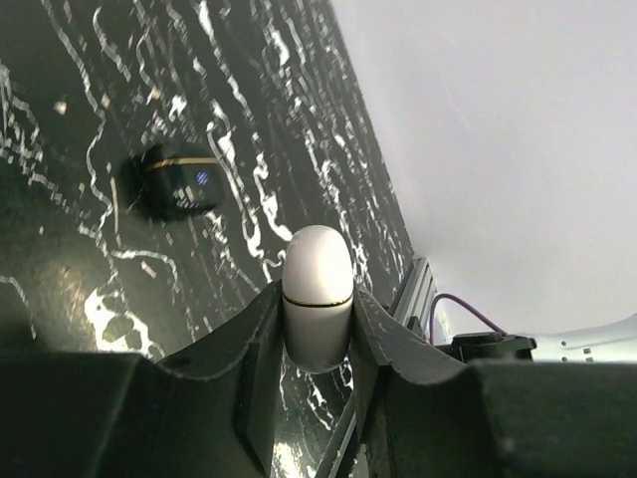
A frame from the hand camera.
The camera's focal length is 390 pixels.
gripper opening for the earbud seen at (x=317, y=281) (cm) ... 2
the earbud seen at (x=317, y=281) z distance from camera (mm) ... 114
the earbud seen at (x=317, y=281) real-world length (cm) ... 5
